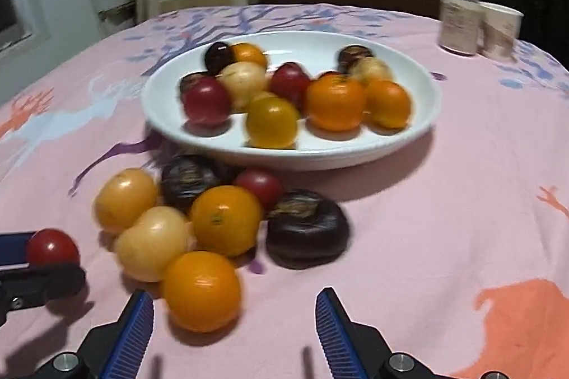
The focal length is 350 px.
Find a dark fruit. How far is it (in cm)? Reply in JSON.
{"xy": [206, 100], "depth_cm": 24.5}
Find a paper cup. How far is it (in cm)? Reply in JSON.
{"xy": [502, 22], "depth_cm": 32.7}
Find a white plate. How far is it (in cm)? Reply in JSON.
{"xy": [316, 50], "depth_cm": 35.5}
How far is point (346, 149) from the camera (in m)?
0.18
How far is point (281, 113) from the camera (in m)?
0.22
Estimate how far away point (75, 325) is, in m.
0.16
